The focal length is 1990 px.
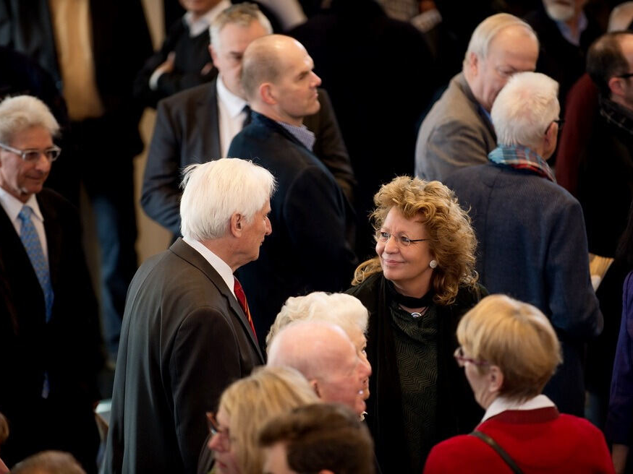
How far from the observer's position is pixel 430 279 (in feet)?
23.9

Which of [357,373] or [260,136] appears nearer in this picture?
[357,373]

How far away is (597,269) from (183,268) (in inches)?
131

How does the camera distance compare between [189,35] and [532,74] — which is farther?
[189,35]

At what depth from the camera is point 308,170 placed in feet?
28.2

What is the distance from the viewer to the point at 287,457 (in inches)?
175

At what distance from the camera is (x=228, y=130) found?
10.3 metres

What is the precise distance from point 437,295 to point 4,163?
2.48 meters

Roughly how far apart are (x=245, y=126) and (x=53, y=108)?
1.46 meters

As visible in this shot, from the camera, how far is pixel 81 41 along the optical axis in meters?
12.6

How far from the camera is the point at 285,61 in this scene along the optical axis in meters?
9.13

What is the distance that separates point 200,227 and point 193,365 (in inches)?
26.5

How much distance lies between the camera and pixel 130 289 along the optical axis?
694 centimetres

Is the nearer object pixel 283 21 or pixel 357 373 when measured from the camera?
pixel 357 373

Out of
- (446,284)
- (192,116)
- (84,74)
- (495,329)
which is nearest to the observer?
(495,329)

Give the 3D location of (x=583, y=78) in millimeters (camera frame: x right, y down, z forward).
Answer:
(1417, -843, 10557)

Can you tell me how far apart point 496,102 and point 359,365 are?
2.80 meters

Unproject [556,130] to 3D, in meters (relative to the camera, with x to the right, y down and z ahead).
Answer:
(1.02, -0.45, 8.47)

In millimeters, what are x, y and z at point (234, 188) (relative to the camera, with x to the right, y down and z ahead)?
(-278, -162, 6700)

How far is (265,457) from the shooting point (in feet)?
15.0

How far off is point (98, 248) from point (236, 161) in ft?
23.6

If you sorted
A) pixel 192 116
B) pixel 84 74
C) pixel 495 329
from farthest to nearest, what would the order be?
1. pixel 84 74
2. pixel 192 116
3. pixel 495 329

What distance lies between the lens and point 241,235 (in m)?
6.74
